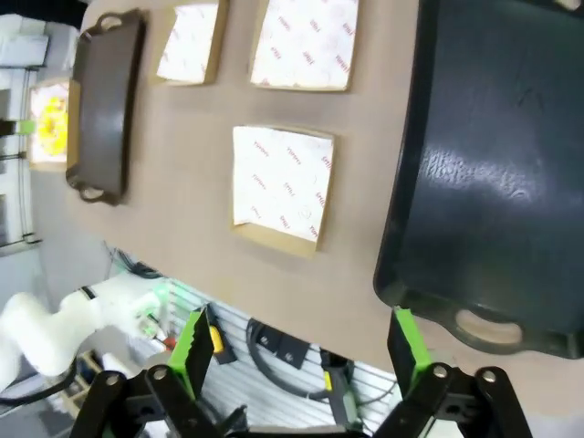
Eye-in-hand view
What's the camera's distance to the black tray seen at 511,155, in centimetres? Answer in JSON.
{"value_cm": 27.9}
Straight-line distance, the black tray seen at 511,155 to the point at 87,271, in centimetres? Answer in JSON.
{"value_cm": 288.1}
Under 19 cm from the camera, the point at 572,317? Answer in JSON.
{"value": false}
Find the distance between the point at 180,214 and the camera. Use centimetres. Answer in JSON.
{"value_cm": 51.3}
In the actual world, the point at 299,225 is how far from the point at 358,349, in centimetres? Answer in JSON.
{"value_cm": 17.7}
In the actual world, the point at 572,317 is how far from the point at 180,214, in centimetres? Answer in JSON.
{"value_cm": 56.7}
Which object has the greater depth, the point at 130,67 or the point at 358,349? Answer in JSON.
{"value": "point at 130,67"}
